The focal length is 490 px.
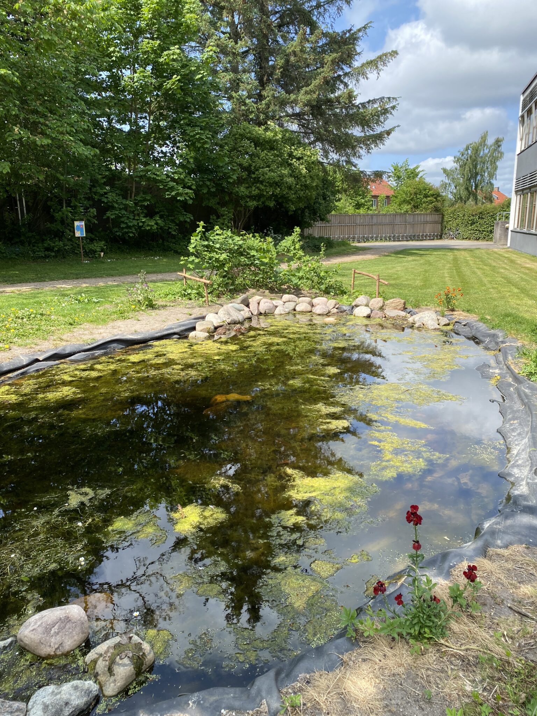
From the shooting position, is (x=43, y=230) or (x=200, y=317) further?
(x=43, y=230)

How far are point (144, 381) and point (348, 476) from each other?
2930 mm

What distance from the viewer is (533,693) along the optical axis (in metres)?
1.62

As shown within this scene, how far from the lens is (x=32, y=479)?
353cm

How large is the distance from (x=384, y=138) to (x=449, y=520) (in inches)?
736

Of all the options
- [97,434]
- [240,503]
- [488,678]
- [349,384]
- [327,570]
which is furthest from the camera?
[349,384]

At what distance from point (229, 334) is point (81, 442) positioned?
12.3 feet

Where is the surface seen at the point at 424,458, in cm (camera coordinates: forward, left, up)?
(374, -120, -77)

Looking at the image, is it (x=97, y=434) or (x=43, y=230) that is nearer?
(x=97, y=434)

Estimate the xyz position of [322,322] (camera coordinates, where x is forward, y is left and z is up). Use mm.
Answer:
(8391, -928, 616)

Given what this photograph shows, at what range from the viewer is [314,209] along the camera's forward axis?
20.4m

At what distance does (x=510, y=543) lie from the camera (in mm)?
2512

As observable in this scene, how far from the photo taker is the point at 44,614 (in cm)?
212

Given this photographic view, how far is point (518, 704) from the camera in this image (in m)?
1.62

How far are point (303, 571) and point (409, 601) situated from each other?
0.61 meters

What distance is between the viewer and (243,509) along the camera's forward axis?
121 inches

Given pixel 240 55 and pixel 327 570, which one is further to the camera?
pixel 240 55

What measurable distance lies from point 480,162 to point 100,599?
4792 centimetres

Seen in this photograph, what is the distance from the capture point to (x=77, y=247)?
1498 cm

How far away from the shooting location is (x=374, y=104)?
18125 millimetres

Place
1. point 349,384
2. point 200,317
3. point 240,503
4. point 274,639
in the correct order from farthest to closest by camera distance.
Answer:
point 200,317
point 349,384
point 240,503
point 274,639

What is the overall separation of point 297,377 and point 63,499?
9.73 feet

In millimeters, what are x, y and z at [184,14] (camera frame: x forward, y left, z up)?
(15492, 2679, 10910)
